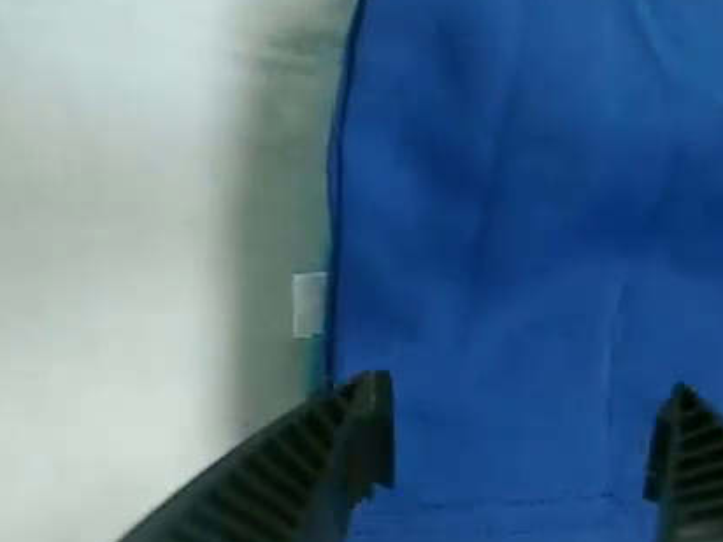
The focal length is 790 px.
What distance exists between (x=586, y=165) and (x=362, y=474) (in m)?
0.077

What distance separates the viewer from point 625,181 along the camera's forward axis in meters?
0.157

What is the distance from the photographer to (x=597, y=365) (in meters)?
0.170

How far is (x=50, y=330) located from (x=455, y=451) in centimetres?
10.1

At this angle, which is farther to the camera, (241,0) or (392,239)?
(241,0)

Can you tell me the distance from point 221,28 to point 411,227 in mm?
76

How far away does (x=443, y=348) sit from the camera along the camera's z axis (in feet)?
0.544

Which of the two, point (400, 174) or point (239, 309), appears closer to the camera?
point (400, 174)

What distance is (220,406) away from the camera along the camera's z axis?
0.200 m

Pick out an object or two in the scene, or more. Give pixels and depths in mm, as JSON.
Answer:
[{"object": "blue shirt", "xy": [630, 214], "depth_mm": 161}]

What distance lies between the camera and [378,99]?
0.157 meters

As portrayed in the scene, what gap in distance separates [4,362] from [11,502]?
0.034 m

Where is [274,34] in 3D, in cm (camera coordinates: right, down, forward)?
(-2.1, -5.8, 19.9)

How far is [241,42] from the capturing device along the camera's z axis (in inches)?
7.82

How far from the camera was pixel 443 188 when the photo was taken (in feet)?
0.523

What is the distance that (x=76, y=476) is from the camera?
0.650 ft

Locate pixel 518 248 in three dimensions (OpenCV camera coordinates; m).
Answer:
(0.033, -0.005, 0.163)

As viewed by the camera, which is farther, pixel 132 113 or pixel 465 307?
pixel 132 113
